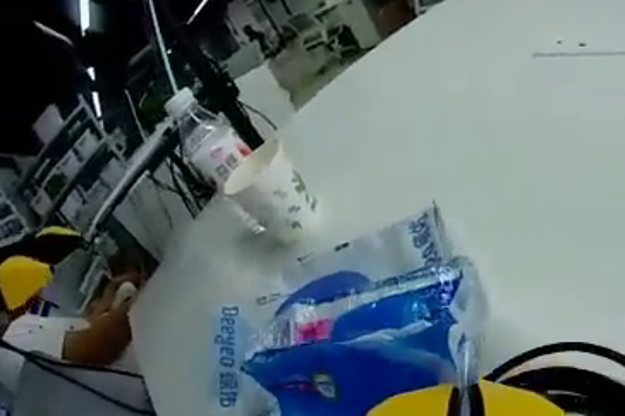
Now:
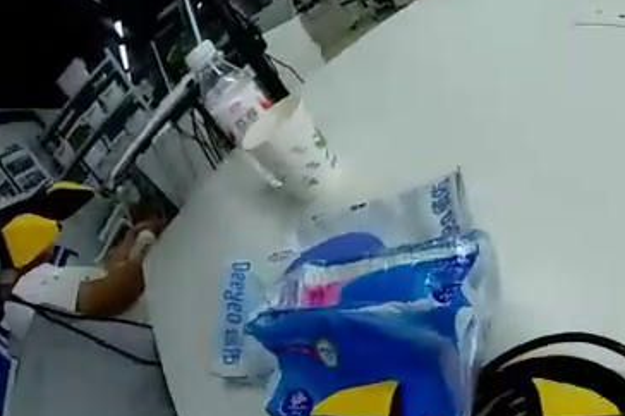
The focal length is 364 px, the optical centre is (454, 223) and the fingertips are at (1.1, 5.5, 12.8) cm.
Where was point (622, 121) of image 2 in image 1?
[589, 144]
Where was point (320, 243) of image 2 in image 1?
[306, 284]
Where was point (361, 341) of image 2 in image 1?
[359, 369]
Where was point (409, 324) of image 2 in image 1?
[404, 347]
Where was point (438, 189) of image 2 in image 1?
[417, 225]
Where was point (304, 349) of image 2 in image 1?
[301, 385]
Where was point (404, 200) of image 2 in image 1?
[384, 237]
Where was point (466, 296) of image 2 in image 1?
[454, 317]
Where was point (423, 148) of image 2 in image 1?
[399, 186]
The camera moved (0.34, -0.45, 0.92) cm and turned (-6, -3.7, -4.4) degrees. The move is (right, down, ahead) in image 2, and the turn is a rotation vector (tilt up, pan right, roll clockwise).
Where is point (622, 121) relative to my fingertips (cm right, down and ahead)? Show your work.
Match in image 1: (589, 144)
Lens distortion: too large to triangulate
Depth ≈ 23.7 cm
Right of the camera ≈ 12.2 cm
Down from the camera ≈ -7.4 cm
Offset = (right, down, depth) - fingertips = (12.2, -7.4, 23.7) - (1.1, 5.5, 12.8) = (11.1, -12.9, 10.9) cm
Between the fingers? no
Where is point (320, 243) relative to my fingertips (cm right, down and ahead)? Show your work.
Match in image 1: (306, 284)
Lens distortion: too large to triangulate
Depth ≈ 25.2 cm
Right of the camera ≈ -9.8 cm
Down from the camera ≈ 1.5 cm
Offset = (right, down, depth) - fingertips = (-9.8, 1.5, 25.2) - (1.1, 5.5, 12.8) = (-10.9, -4.0, 12.4) cm
Between the fingers? no
